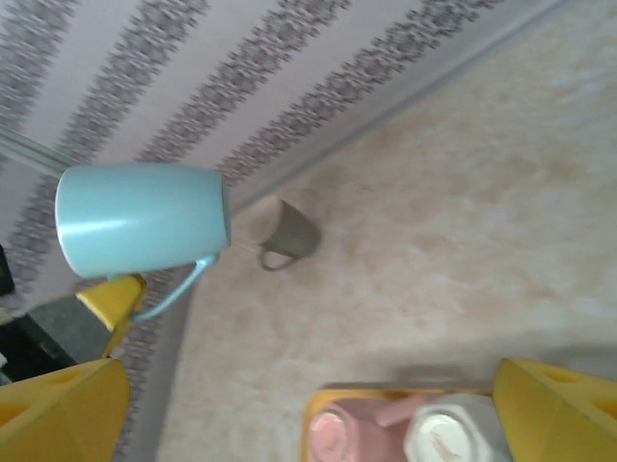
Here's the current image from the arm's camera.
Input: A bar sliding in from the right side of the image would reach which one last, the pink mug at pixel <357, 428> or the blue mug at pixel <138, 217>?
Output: The blue mug
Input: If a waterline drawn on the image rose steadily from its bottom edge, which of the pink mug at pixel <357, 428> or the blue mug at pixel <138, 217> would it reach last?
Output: The blue mug
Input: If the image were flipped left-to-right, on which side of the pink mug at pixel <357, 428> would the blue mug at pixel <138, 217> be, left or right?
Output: Right
